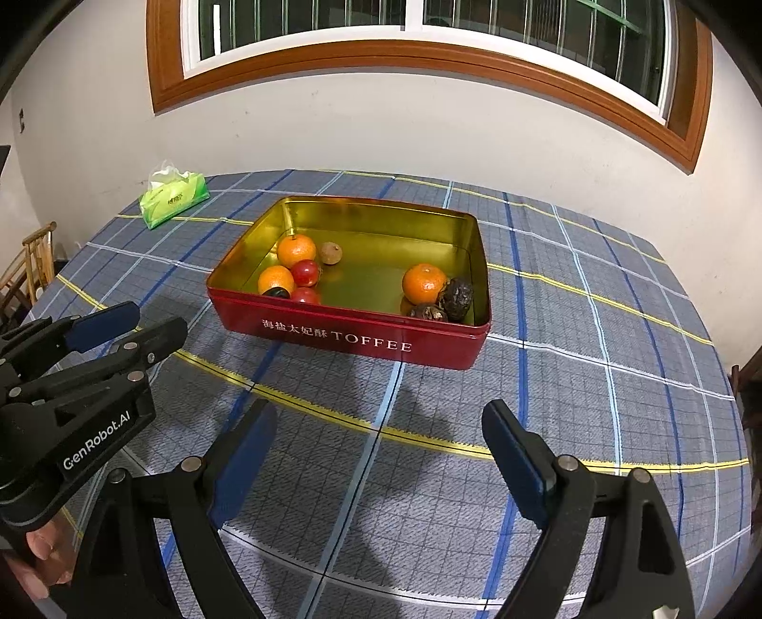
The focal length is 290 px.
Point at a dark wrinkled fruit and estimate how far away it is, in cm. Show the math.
Location: (456, 297)
Edges: (447, 315), (464, 280)
Span in the image = √((464 − 447)² + (315 − 280)²) = 39 px
True span ≈ 3.4 cm
Distance = focal length × true span ÷ span in the image = 290 × 3.4 ÷ 39 = 25.3 cm
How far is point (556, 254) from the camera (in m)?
0.35
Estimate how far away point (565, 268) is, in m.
0.34
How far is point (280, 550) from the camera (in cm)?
13.6
